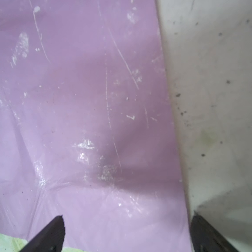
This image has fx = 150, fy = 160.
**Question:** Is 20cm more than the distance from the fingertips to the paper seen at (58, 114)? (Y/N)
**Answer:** Y.

